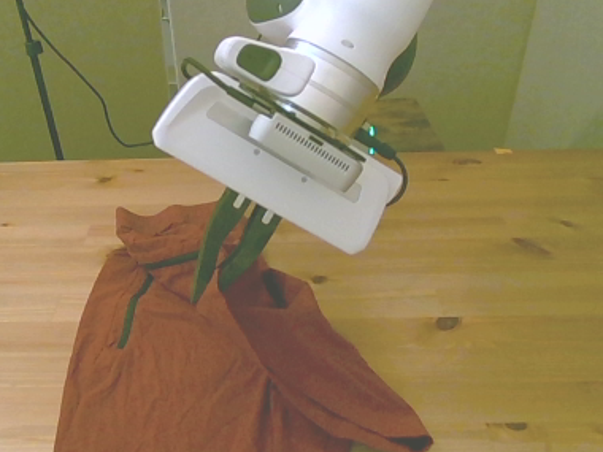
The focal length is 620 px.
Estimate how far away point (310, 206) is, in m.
0.51
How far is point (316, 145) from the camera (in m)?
0.49
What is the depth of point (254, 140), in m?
0.49
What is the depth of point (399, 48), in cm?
48.9
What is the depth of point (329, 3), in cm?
47.6
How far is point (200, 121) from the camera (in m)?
0.48
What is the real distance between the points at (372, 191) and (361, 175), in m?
0.02
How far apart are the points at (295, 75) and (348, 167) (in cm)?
9.1
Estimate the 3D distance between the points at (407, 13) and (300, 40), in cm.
8.3
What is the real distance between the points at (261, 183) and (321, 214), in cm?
5.8
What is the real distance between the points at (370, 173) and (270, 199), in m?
0.09
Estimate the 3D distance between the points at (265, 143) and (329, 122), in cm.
5.4
